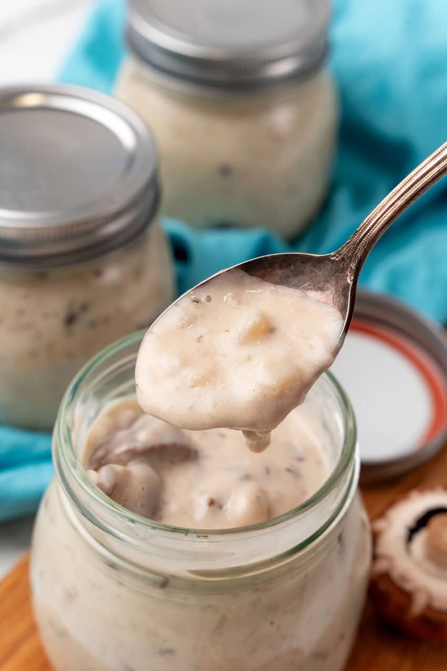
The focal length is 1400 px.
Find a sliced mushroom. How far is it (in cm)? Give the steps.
Location: (143, 443)
Endpoints: (92, 451), (188, 438)
Apparent size = sqrt((188 - 92)^2 + (451 - 438)^2) = 97 px
Actual size: about 2.3 cm
Distance = focal length * actual size / apparent size = 1400 * 2.3 / 97 = 33.2 cm
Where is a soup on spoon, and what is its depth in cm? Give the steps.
Location: (236, 355)
Endpoints: (137, 389), (341, 319)
Apparent size = sqrt((341 - 137)^2 + (389 - 319)^2) = 216 px
Actual size: about 4.8 cm
Distance = focal length * actual size / apparent size = 1400 * 4.8 / 216 = 31.1 cm
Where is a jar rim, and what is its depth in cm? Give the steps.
Location: (173, 531)
Endpoints: (53, 442), (342, 480)
Apparent size = sqrt((342 - 53)^2 + (480 - 442)^2) = 291 px
Actual size: about 6.6 cm
Distance = focal length * actual size / apparent size = 1400 * 6.6 / 291 = 31.8 cm
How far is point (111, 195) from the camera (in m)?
0.410
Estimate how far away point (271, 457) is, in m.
0.345
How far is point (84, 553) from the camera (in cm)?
32.5
